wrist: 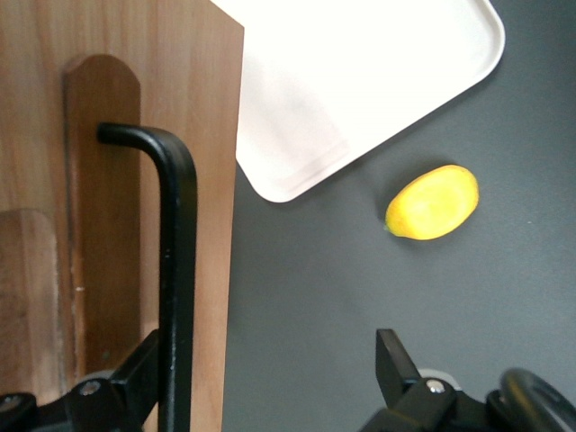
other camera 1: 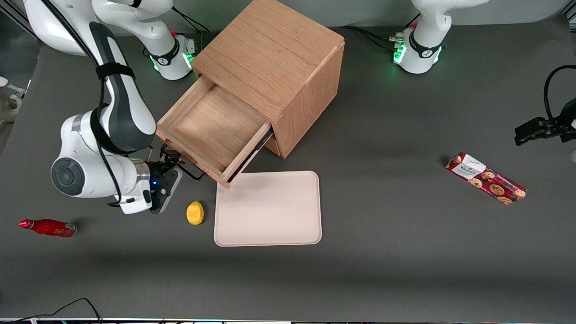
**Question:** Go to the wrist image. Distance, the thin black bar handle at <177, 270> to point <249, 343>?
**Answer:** 34.9 cm

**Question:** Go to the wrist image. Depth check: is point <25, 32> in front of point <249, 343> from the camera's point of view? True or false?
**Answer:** true

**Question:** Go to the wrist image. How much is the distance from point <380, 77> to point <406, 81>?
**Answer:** 2.3 cm

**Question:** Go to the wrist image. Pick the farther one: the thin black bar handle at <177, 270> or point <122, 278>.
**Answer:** point <122, 278>

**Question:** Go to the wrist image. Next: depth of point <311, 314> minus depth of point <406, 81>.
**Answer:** 7.8 cm

